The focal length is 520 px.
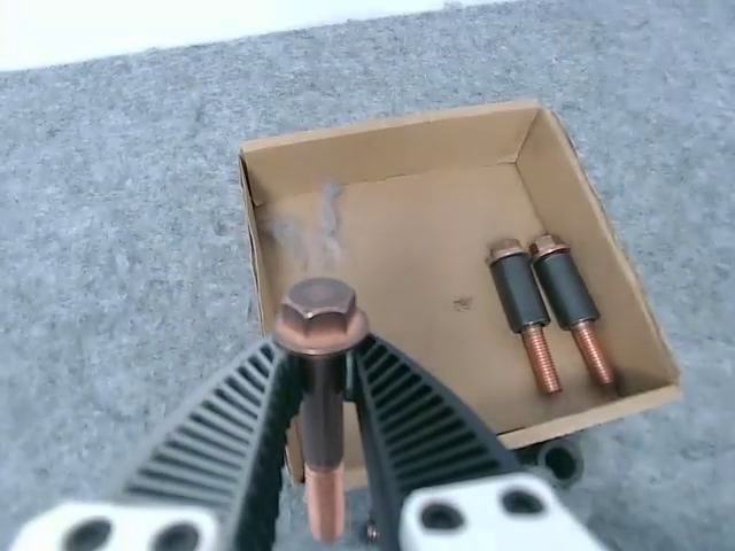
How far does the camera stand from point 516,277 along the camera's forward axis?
0.754 ft

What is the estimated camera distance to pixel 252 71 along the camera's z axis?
0.992 ft

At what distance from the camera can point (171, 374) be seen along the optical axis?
0.234m

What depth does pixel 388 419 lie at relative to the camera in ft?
0.310

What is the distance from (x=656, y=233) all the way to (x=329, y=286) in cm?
20.4

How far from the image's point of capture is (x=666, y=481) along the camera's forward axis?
208 millimetres

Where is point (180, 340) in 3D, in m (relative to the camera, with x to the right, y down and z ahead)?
(-0.086, 0.026, 0.241)

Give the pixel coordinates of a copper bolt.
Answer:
(323, 392)

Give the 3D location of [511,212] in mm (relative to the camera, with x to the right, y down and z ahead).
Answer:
(72, -35, 256)

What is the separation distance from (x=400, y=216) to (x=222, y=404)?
6.94 inches

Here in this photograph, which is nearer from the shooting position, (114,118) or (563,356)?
(563,356)

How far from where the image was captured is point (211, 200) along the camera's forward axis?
27.0 centimetres

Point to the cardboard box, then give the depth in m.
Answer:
(379, 230), 0.254 m

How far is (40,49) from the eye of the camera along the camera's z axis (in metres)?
0.307

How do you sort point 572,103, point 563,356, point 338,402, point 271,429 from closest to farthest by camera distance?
1. point 271,429
2. point 338,402
3. point 563,356
4. point 572,103

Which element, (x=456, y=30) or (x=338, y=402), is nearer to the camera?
(x=338, y=402)

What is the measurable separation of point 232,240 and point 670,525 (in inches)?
8.95

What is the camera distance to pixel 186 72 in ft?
0.992

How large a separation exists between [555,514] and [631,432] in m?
0.169
